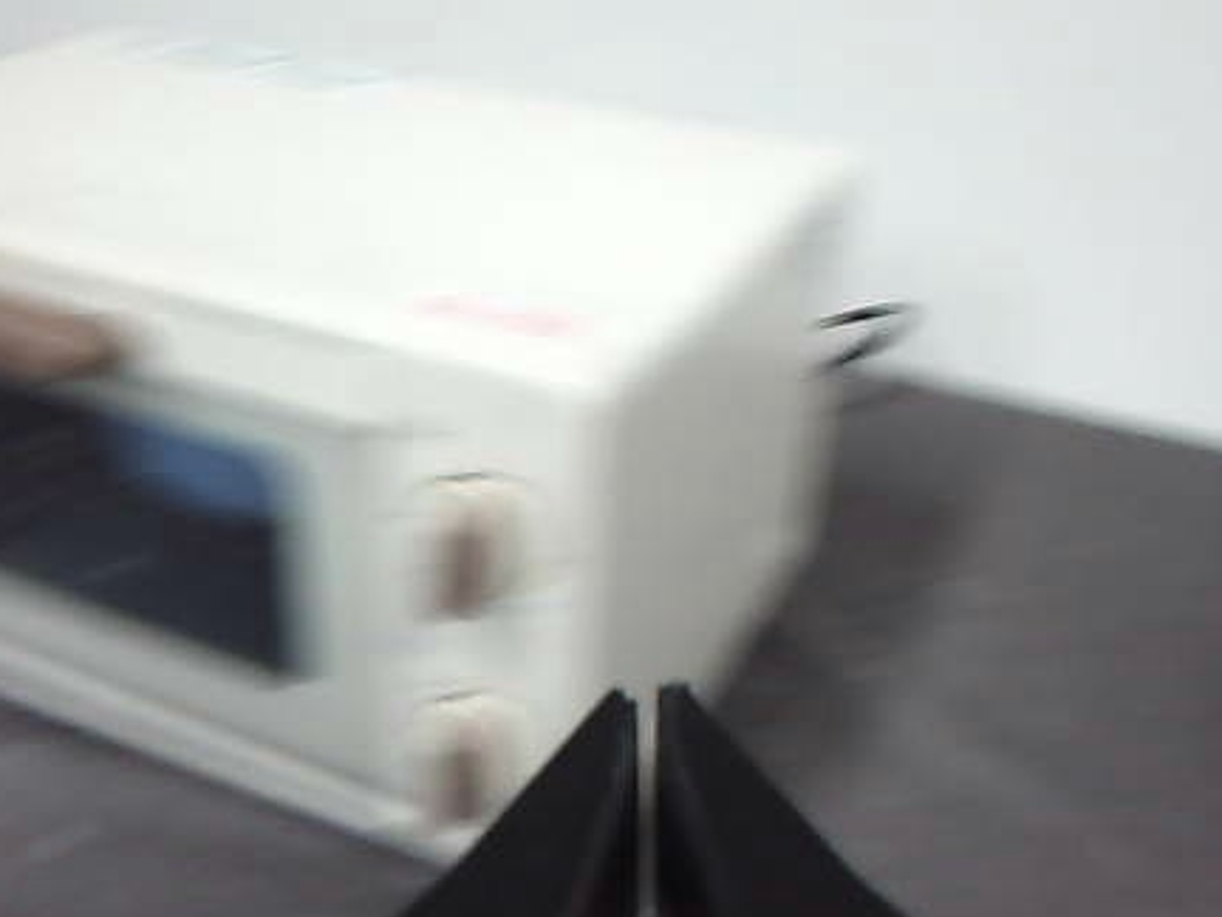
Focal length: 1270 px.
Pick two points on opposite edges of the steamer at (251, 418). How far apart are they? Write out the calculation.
True size ≈ 27.6 cm
Opposite edges: (192, 769), (311, 69)
Size in the image = sqrt((311 - 192)^2 + (769 - 69)^2) = 710 px
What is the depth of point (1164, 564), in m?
0.604
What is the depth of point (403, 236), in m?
0.380
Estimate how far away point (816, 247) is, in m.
0.439
